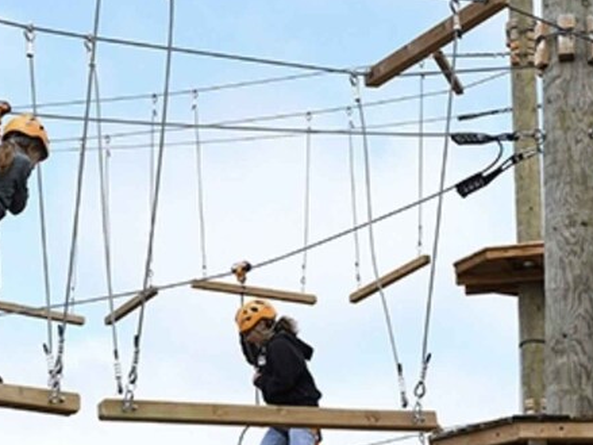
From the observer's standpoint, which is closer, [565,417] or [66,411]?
[565,417]

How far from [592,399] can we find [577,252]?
601 millimetres

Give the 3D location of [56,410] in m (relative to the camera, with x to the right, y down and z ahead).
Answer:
(-1.08, 0.84, 8.65)

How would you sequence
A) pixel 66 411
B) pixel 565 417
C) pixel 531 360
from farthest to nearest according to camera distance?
pixel 531 360
pixel 66 411
pixel 565 417

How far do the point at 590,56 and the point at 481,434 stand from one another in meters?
1.65

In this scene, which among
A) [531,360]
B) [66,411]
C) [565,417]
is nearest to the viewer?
[565,417]

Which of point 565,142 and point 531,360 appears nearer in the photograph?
point 565,142

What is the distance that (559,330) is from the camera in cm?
766

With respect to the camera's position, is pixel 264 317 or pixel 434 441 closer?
pixel 434 441

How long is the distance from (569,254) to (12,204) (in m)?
3.23

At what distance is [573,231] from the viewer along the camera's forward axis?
25.4 feet

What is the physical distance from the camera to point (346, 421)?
9.08 meters

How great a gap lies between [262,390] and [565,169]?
3.99 meters

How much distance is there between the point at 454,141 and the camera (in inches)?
399

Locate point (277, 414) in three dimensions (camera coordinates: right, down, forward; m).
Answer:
(-0.09, 0.88, 8.91)

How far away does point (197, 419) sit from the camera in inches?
342

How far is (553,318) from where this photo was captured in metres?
7.72

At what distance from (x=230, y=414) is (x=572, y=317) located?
1.88 meters

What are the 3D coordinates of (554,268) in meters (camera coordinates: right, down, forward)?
(1.03, 0.18, 7.76)

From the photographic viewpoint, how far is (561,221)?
25.5 ft

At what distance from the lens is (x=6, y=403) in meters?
8.64

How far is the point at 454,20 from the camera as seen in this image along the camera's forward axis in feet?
31.0

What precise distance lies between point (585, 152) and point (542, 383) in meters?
2.98
